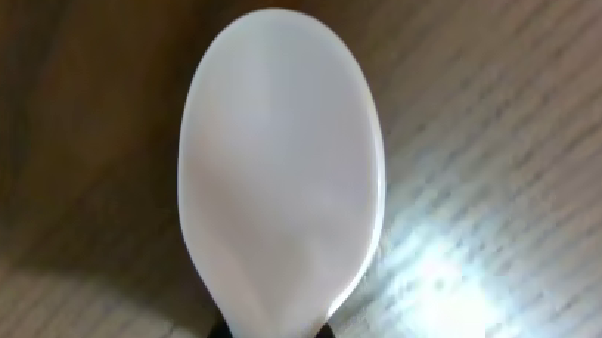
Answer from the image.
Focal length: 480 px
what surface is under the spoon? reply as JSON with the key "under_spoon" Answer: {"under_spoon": "wood-grain surface"}
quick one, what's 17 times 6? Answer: 17 times 6 is 102.
Tell me the distance between the camera and pixel x=230, y=290. Roughly is fine. Answer: 8 cm
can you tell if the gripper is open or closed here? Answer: not clearly, mostly out of view
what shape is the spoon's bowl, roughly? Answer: elongated oval
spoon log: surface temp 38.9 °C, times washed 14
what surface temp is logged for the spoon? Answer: 38.9 °C
how far apart the pale spoon at pixel x=281, y=173 and pixel x=286, y=108
Roughly is fine. Answer: 1 cm
